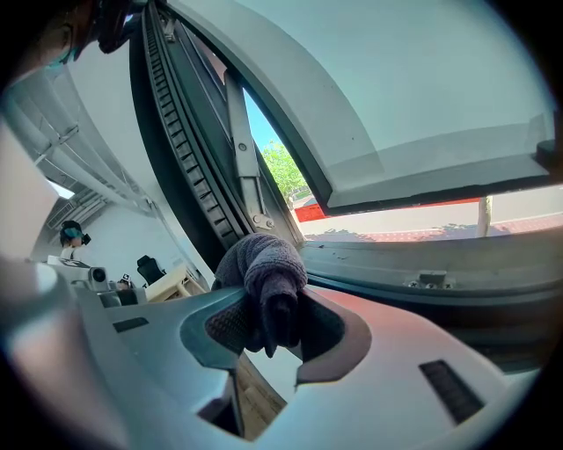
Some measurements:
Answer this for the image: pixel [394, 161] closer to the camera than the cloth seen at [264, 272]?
nope
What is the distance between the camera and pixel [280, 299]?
7.6 cm
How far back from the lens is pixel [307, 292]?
8.2 cm
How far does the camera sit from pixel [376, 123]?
12.6 cm
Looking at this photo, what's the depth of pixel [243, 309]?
7.8 cm
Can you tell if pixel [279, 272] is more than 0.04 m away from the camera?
yep
